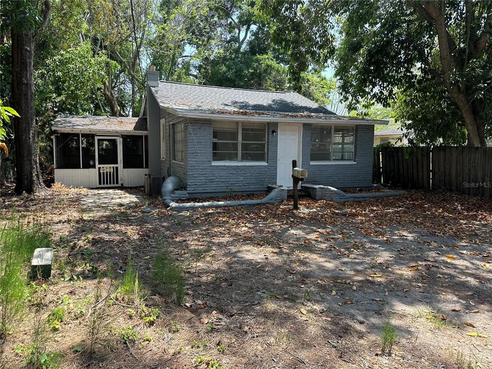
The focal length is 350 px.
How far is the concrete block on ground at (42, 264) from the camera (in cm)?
416.4
